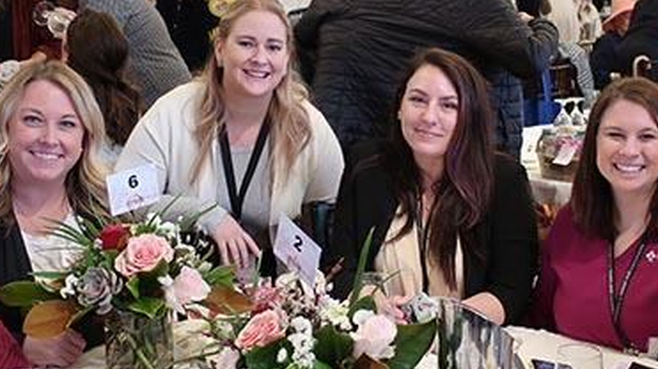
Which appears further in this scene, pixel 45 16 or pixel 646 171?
pixel 45 16

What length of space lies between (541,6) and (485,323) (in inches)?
204

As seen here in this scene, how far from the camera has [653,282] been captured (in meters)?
2.53

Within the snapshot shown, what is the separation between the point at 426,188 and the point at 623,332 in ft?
2.05

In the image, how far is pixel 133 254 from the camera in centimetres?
204

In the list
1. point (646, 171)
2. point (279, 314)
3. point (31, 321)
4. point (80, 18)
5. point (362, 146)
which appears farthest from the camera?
point (80, 18)

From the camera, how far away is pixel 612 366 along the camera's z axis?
2263mm

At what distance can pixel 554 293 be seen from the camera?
8.89 feet

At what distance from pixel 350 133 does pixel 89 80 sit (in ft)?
2.94

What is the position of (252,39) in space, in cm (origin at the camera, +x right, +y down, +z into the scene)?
(-21, -39, 306)

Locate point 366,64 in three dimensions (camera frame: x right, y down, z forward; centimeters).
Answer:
(13, -41, 386)

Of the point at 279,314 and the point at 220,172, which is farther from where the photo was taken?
the point at 220,172

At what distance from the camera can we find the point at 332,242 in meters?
2.97

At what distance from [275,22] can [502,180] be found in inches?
30.4

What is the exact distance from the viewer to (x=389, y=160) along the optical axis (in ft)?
9.54

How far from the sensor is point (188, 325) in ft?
8.07

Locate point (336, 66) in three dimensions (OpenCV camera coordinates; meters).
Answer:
(0.03, -0.41, 3.93)

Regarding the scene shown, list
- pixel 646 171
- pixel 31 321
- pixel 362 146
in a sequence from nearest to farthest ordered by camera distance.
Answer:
pixel 31 321 < pixel 646 171 < pixel 362 146

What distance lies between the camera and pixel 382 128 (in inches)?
154

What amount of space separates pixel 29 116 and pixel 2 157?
13 centimetres

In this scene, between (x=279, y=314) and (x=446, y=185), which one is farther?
(x=446, y=185)

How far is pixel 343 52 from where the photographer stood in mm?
3908

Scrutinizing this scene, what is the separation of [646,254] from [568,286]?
199 millimetres
